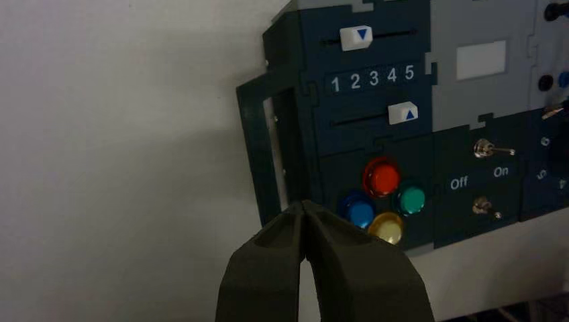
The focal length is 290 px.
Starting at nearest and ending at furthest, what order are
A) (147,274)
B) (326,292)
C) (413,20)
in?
(326,292)
(413,20)
(147,274)

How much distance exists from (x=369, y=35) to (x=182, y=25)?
159 millimetres

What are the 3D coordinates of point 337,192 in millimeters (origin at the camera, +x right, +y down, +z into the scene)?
(41, 23, 221)

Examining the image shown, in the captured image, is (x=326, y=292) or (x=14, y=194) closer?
(x=326, y=292)

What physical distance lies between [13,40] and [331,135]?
0.25 meters

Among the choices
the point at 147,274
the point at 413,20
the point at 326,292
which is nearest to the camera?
the point at 326,292

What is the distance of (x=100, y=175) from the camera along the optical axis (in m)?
0.26

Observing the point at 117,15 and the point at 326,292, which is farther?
the point at 117,15

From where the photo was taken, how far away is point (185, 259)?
29.4cm

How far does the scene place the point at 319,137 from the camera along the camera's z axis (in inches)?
8.20

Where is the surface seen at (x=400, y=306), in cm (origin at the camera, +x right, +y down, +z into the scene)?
(2.8, 3.5, 6.9)

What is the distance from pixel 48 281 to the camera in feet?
0.87

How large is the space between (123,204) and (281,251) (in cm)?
23.5

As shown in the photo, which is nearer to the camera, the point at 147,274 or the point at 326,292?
the point at 326,292

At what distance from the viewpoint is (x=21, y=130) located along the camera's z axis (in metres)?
0.23

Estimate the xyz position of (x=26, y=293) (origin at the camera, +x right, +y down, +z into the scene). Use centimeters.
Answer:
(-23.5, 12.0, 26.3)

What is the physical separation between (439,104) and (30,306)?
1.314 ft

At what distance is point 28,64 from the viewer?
227 millimetres

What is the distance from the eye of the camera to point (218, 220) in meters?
0.29

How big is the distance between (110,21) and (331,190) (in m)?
0.22

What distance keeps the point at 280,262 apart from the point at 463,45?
0.23 metres

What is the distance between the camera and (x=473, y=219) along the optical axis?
0.860 ft

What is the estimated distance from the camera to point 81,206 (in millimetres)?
259
